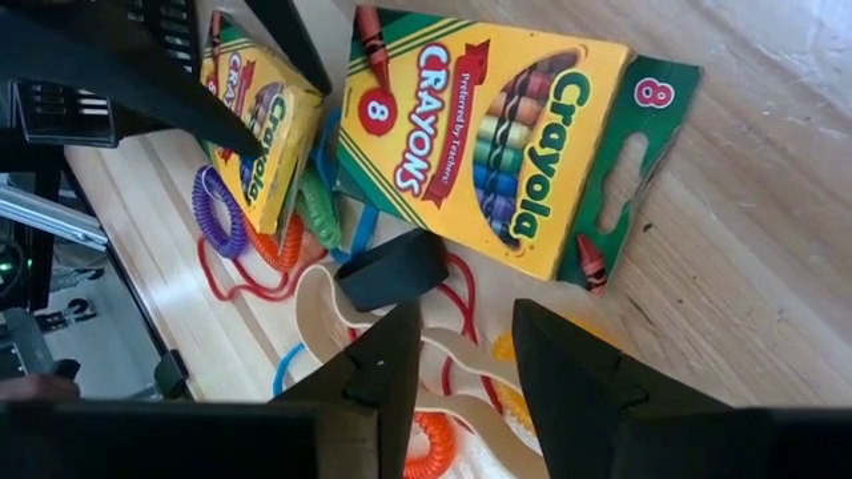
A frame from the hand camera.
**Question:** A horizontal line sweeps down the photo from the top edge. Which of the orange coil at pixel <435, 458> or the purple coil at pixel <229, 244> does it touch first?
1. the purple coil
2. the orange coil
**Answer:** 1

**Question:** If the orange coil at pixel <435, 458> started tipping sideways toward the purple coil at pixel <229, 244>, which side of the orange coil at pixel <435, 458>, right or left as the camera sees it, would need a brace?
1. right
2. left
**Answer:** 2

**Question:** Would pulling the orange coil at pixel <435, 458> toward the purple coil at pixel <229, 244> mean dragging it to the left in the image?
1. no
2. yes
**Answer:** 2

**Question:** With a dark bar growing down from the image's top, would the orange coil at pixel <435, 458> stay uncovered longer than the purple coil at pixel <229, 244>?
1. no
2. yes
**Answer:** 2

